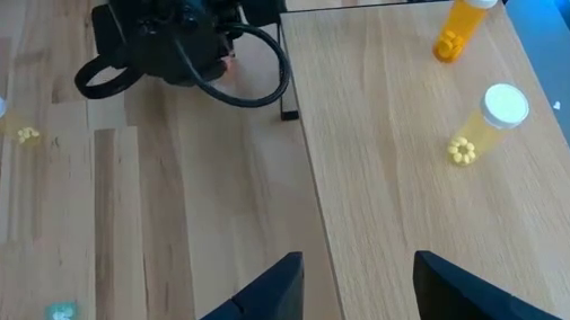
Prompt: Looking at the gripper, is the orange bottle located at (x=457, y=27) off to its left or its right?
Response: Right.

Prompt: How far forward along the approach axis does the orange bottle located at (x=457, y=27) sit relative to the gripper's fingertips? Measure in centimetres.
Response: 19.8 centimetres.

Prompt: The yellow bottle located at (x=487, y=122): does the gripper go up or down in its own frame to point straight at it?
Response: Up.

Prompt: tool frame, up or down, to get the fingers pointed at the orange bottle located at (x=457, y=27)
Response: Up.

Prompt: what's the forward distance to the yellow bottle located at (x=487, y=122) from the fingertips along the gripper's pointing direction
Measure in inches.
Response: 4.7 inches.

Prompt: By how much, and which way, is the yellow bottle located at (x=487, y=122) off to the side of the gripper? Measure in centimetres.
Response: Right: 8.0 centimetres.

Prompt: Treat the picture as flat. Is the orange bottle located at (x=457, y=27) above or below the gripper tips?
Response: Above.

